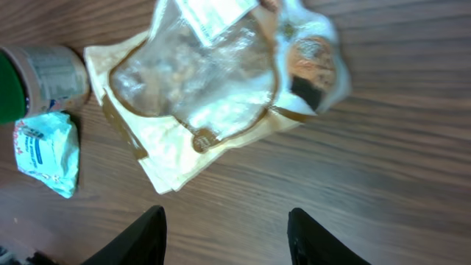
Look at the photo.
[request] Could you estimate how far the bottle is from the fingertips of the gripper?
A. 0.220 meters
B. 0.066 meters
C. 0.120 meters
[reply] A.
